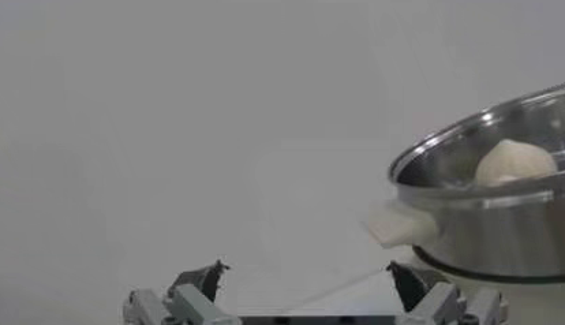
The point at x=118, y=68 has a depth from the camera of 0.665 m.
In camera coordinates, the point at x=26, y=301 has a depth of 0.709 m.
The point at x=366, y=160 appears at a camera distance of 0.715 m.
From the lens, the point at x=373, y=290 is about 0.694 m away.
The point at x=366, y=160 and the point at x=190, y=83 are 0.297 m apart.
